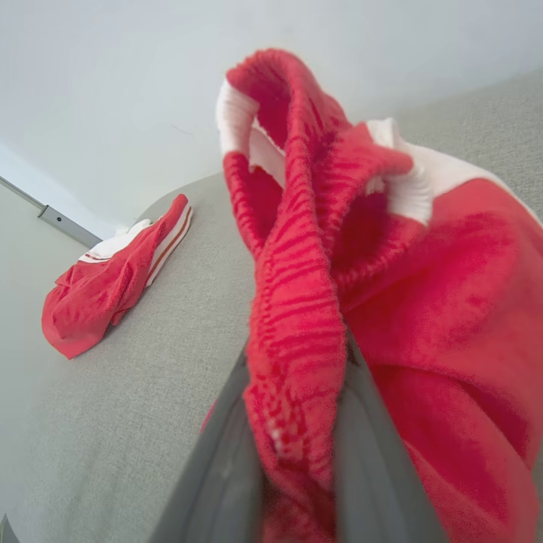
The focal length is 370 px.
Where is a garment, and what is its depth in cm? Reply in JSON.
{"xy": [97, 291], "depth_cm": 38.4}
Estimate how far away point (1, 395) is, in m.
0.880
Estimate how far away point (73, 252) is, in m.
1.037
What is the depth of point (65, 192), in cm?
101.4
